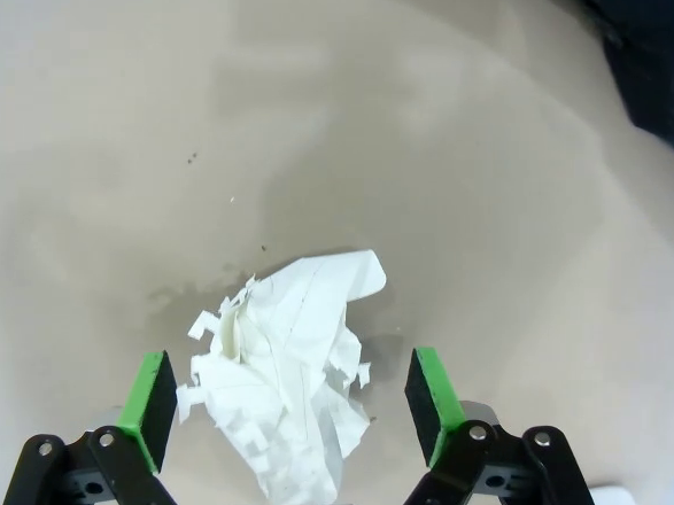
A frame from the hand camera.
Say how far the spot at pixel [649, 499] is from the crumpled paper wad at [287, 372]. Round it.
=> A straight line from the spot at pixel [649, 499] to the crumpled paper wad at [287, 372] would be 13 inches long.
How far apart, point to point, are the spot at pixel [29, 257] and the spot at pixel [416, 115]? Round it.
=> Straight-line distance, the spot at pixel [29, 257] to the spot at pixel [416, 115]: 6 inches.
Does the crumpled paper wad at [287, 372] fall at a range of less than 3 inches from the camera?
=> No.
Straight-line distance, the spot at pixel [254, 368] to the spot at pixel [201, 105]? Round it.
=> The spot at pixel [254, 368] and the spot at pixel [201, 105] are 3 inches apart.
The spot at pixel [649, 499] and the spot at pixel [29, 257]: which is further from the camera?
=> Of the spot at pixel [649, 499] and the spot at pixel [29, 257], the one farther from the camera is the spot at pixel [649, 499].
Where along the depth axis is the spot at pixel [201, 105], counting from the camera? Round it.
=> The spot at pixel [201, 105] is at a depth of 5 inches.
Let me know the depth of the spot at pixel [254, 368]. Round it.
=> The camera sees the spot at pixel [254, 368] at a depth of 4 inches.
